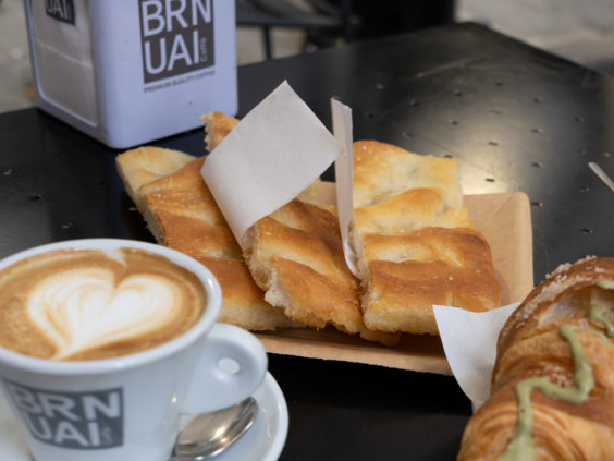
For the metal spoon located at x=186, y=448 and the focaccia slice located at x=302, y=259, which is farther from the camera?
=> The focaccia slice.
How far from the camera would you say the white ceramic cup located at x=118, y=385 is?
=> 47.7 centimeters.
